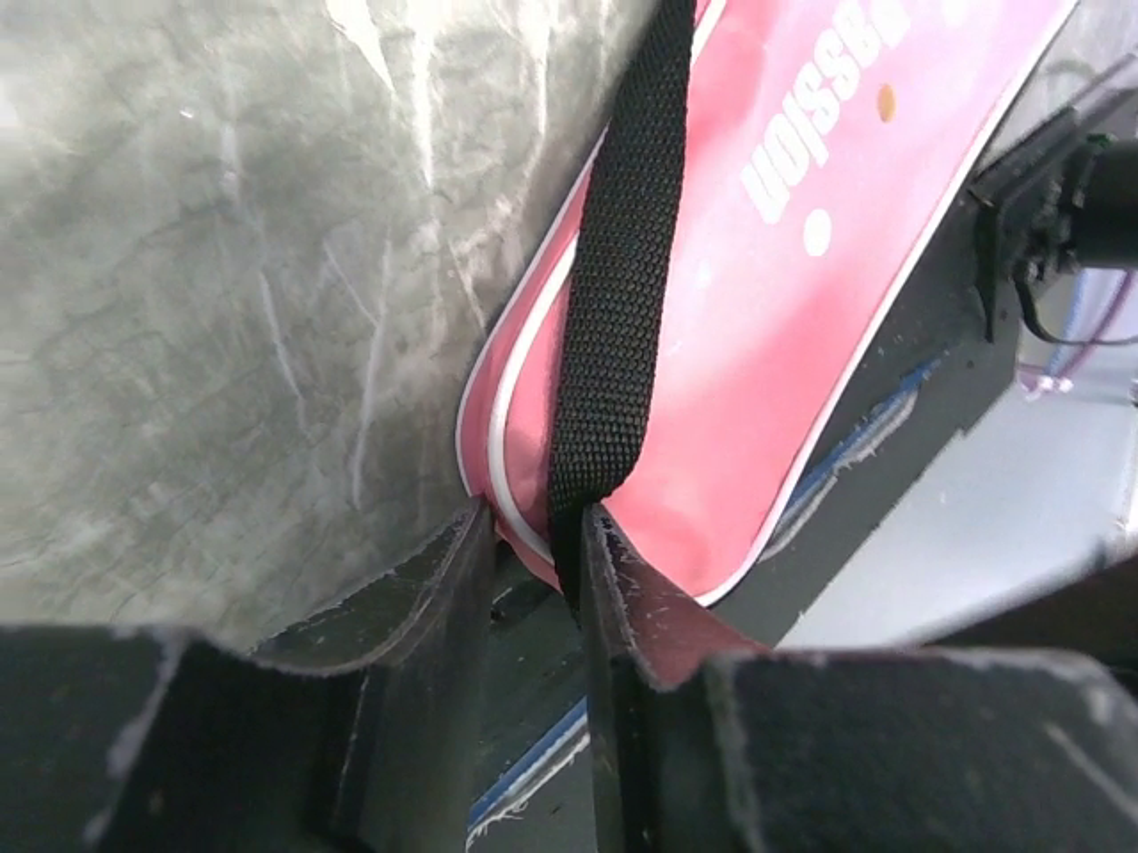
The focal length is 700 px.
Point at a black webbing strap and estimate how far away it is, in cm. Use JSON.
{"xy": [610, 338], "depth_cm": 14.6}
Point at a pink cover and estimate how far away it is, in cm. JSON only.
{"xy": [843, 116], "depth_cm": 17.8}
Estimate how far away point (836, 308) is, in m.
0.191
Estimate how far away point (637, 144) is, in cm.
15.2
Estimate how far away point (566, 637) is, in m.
0.190
